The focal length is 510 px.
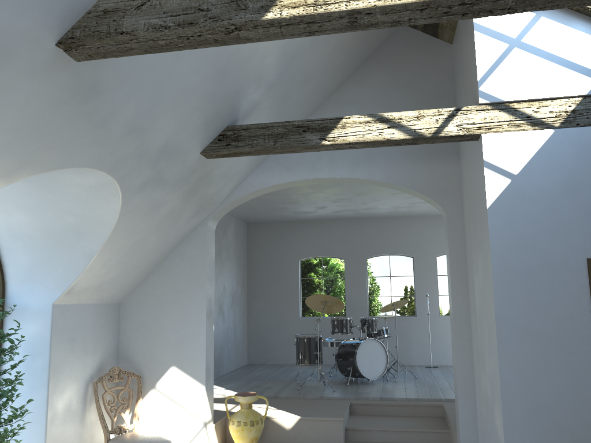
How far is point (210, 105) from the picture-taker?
4.02 meters

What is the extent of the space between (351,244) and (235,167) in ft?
18.6

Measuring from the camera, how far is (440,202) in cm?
527

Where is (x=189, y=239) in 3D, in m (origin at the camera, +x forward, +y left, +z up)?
(5.72, 1.19, -0.20)

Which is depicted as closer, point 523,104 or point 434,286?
point 523,104

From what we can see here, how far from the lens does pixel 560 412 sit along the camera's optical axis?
12.0 feet

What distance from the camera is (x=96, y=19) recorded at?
253cm

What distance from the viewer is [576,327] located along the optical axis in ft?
12.2

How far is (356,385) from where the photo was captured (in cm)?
781

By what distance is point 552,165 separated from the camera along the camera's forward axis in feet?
12.8

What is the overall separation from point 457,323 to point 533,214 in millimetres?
1608

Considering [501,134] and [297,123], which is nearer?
[501,134]

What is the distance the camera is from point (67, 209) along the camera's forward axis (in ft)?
14.0

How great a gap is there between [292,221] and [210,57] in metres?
7.34

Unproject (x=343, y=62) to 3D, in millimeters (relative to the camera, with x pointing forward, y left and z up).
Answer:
(5208, -485, 1624)

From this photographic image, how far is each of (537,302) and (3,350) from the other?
4.09 metres

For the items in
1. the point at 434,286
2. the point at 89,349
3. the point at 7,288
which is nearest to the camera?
the point at 7,288

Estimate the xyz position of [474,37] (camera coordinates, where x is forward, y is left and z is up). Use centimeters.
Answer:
(416, -146, 150)

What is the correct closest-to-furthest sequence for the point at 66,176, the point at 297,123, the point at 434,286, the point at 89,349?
the point at 66,176 → the point at 297,123 → the point at 89,349 → the point at 434,286

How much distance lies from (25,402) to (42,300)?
90cm

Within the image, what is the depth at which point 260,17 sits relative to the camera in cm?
237

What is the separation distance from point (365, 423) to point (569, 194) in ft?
12.4

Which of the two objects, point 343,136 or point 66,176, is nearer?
point 66,176
